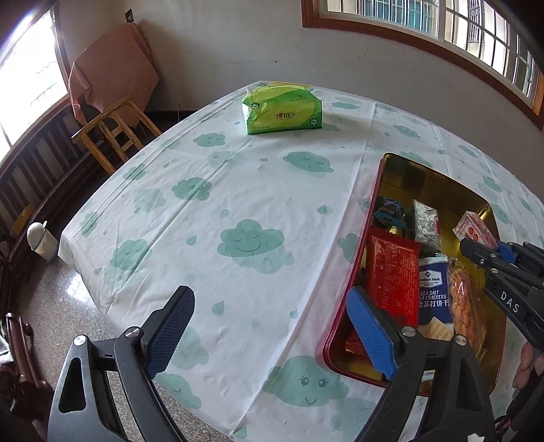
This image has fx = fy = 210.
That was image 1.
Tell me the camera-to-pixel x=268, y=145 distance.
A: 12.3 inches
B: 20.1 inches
A
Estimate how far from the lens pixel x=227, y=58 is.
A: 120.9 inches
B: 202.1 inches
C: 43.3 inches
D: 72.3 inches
C
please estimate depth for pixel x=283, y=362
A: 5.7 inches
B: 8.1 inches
A
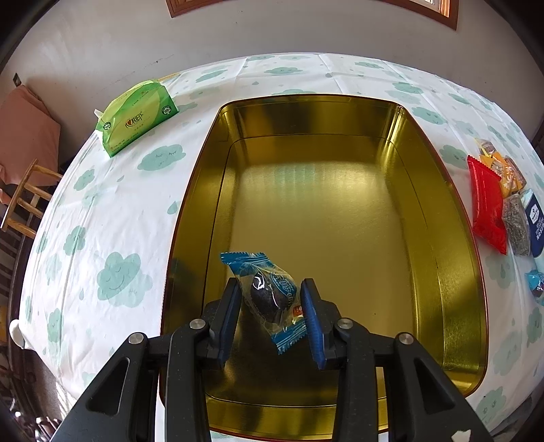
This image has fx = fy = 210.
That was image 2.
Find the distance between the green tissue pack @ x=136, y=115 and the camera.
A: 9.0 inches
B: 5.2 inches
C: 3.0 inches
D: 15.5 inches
A
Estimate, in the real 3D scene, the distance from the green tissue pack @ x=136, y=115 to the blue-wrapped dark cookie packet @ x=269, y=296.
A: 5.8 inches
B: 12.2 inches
B
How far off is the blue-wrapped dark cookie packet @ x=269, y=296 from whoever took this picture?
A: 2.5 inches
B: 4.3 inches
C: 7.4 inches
B
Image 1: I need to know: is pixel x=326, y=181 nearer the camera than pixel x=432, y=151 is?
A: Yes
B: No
A
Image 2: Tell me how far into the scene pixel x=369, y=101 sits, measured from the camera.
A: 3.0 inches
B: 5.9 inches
B
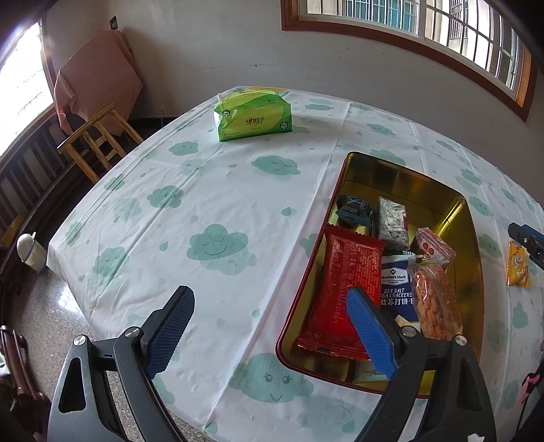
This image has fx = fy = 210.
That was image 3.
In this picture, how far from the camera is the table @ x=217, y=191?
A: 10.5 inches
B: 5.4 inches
A
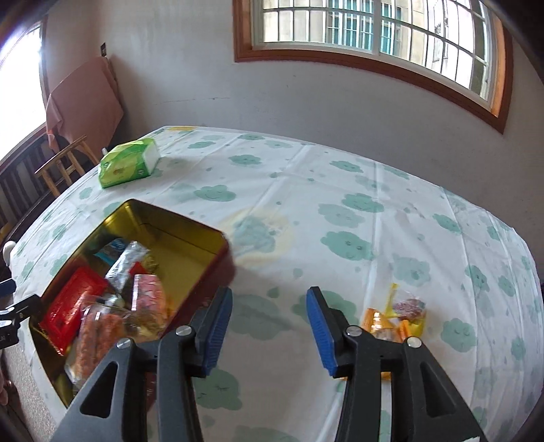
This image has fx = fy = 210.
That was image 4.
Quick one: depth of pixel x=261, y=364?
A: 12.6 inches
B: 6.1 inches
B
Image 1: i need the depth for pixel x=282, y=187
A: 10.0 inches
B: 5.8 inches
A
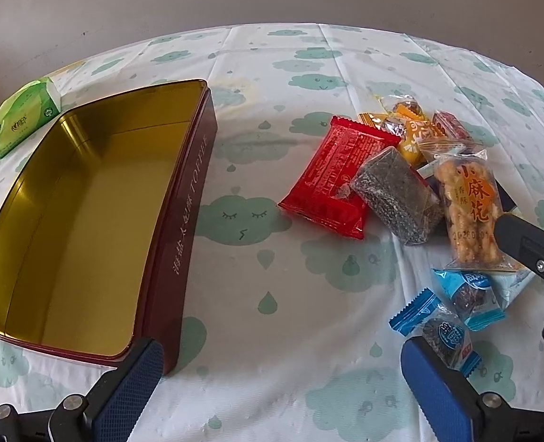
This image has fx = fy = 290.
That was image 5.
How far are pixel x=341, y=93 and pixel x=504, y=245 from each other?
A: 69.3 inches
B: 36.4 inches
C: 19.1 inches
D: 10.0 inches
D
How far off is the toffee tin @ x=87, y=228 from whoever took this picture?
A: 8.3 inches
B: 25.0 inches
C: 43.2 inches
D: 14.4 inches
A
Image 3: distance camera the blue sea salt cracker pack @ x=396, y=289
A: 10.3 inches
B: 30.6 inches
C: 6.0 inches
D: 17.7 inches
C
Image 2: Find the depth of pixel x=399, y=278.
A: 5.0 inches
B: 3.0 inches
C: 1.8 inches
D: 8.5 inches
A
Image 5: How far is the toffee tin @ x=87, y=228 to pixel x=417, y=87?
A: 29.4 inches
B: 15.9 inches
B
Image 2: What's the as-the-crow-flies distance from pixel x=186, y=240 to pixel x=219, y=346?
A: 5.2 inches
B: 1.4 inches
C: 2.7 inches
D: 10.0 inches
C
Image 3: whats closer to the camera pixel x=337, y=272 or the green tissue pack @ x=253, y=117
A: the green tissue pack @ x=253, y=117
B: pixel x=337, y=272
B
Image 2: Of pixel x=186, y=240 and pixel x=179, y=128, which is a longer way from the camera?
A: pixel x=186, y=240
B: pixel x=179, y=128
B
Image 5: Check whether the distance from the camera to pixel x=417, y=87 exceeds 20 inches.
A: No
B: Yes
A
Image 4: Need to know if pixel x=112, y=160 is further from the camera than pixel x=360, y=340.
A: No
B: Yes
B
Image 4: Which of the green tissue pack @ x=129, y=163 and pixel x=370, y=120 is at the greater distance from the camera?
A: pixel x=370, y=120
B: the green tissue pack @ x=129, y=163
A
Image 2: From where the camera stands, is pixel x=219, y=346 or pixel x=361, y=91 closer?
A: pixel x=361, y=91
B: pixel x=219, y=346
B
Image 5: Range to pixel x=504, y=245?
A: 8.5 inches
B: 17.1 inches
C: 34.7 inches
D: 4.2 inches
D
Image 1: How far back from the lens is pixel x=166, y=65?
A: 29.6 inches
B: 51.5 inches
B
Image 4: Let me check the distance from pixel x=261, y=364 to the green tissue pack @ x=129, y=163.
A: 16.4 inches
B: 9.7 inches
A
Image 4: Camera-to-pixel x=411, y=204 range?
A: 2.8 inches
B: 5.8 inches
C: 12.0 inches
C
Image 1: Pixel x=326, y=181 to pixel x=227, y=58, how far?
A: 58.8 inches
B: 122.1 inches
A
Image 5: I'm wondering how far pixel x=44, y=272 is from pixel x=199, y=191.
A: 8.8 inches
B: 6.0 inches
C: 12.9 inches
B
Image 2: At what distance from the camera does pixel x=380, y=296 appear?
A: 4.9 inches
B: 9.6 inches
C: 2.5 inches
A
